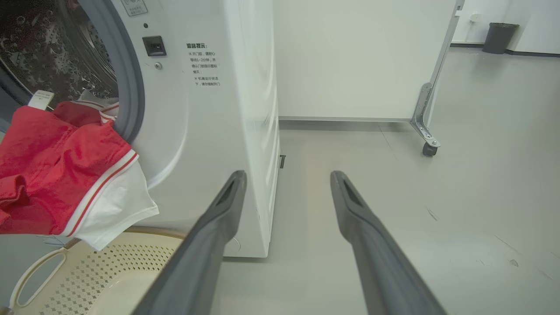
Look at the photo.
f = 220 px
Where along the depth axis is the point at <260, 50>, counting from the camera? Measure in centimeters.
38.8 centimeters
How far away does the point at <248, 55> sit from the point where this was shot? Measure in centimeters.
28.3 centimeters
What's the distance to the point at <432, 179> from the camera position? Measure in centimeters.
71.8 centimeters
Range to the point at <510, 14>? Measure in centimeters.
195.4 centimeters
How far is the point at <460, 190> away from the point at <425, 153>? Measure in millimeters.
193 millimeters
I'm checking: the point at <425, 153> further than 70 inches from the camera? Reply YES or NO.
NO
